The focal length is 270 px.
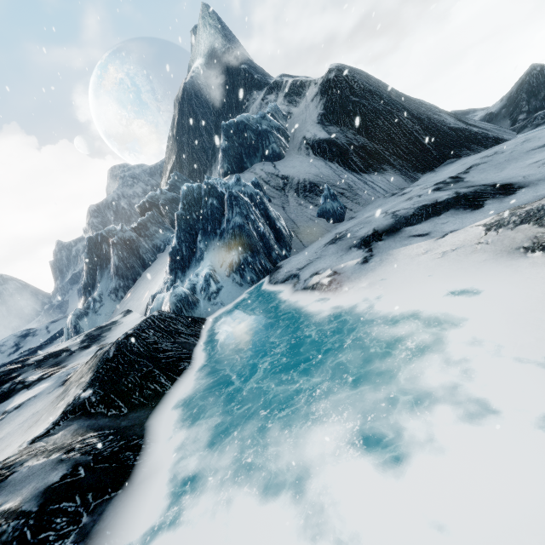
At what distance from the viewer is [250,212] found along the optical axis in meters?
14.4

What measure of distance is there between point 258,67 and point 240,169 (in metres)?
23.1

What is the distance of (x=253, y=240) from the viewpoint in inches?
523

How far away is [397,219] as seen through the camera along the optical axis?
9086 mm

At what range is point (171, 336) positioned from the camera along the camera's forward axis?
8086mm

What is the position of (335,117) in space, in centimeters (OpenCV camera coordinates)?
(466, -1134, 2000)

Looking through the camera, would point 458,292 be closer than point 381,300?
Yes

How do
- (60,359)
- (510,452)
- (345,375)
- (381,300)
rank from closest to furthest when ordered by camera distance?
(510,452) → (345,375) → (381,300) → (60,359)

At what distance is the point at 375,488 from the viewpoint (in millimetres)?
2682

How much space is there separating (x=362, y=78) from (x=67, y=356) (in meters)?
26.3

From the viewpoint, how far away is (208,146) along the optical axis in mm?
34156

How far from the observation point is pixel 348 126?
63.4 feet

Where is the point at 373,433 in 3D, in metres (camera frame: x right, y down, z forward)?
(1.20, 1.91, 3.23)

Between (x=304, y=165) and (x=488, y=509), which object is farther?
(x=304, y=165)

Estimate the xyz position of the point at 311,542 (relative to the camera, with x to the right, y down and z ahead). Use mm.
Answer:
(356, 2482, 2502)

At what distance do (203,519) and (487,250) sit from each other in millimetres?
6404

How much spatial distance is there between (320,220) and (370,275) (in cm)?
872

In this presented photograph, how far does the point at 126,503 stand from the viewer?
11.7 feet

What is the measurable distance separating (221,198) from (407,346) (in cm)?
1358

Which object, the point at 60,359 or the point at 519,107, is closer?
the point at 60,359

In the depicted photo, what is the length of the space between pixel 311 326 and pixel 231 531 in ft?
13.0

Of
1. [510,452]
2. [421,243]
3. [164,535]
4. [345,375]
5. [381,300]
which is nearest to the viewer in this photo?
[510,452]

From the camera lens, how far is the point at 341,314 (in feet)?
20.2
